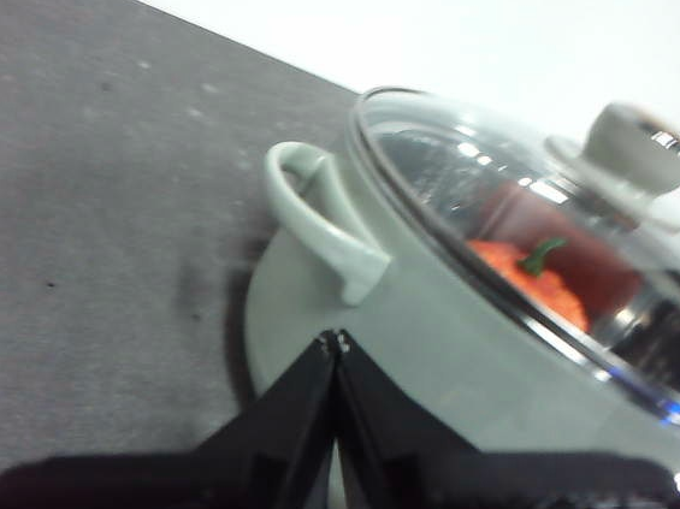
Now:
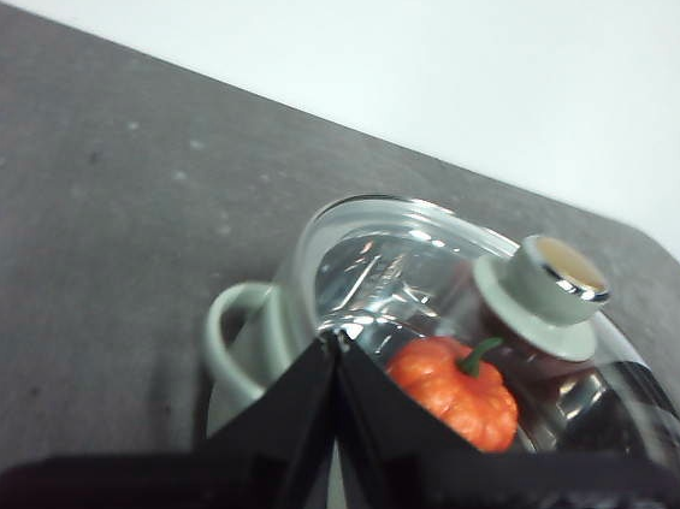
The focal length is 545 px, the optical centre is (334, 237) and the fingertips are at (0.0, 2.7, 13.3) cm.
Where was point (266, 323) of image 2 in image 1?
[328, 188]
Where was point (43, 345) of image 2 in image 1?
[59, 243]
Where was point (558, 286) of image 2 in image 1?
[654, 141]
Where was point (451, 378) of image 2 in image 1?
[513, 275]
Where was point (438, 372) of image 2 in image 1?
[500, 267]
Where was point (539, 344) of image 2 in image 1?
[629, 213]
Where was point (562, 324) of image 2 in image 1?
[653, 191]
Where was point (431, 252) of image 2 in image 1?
[476, 169]
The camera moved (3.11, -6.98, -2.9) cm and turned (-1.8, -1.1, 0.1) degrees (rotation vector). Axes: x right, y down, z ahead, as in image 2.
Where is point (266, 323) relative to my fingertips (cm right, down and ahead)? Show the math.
Same point in image 1: (328, 188)
Lens distortion: small
Without the rotation = (328, 188) rotated by (1.8, 1.1, -0.1) degrees = (338, 171)
Shift in y = 171 - 323 = -152 px
Pixels from centre = 171 - 237 = -66 px
Depth = (focal length * move down - pixels from centre * move ahead) / shift = (545 * (-6.98) - (-66) * (-2.9)) / (-152) = (-3804.1 - 191.4) / (-152) = -3995.5 / (-152) = 26.3 cm
Right of the camera = (x - centre x) * depth / focal length = (266 - 334) * 26.3 / 545 = -3.3 cm
Down from the camera = (y - centre y) * depth / focal length = (323 - 237) * 26.3 / 545 = 4.2 cm
Offset = (right, down, depth) - fingertips = (-3.3, 4.2, 26.3) - (0.0, 2.7, 13.3) = (-3.3, 1.5, 13.0) cm
Between the fingers? no
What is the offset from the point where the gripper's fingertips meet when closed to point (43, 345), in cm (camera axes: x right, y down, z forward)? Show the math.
Same point in image 1: (59, 243)
Lens distortion: small
Without the rotation = (59, 243) rotated by (1.8, 1.1, -0.1) degrees = (72, 226)
Shift in y = 226 - 345 = -119 px
Pixels from centre = 226 - 237 = -11 px
Depth = (focal length * move down - pixels from centre * move ahead) / shift = (545 * (-6.98) - (-11) * (-2.9)) / (-119) = (-3804.1 - 31.9) / (-119) = -3836 / (-119) = 32.2 cm
Right of the camera: about -17.0 cm
Down from the camera: about 6.3 cm
Offset = (right, down, depth) - fingertips = (-17.0, 6.3, 32.2) - (0.0, 2.7, 13.3) = (-17.0, 3.6, 18.9) cm
Between the fingers? no
